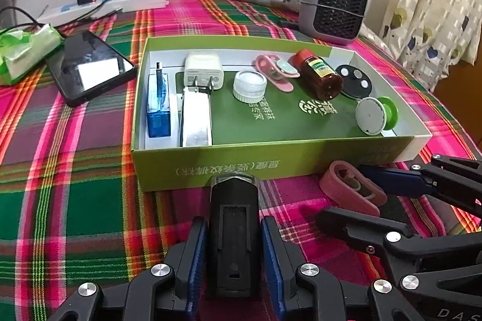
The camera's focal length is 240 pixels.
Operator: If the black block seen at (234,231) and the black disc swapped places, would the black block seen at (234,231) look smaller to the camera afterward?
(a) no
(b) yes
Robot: b
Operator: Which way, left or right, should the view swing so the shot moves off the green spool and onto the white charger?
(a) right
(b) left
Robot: b
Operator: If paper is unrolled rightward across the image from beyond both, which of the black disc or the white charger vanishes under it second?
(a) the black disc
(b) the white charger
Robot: a
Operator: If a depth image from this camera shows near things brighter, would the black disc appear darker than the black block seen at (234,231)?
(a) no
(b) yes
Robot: b
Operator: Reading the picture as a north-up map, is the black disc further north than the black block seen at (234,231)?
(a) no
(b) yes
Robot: b
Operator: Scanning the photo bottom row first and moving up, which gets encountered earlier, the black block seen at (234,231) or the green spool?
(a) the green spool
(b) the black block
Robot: b
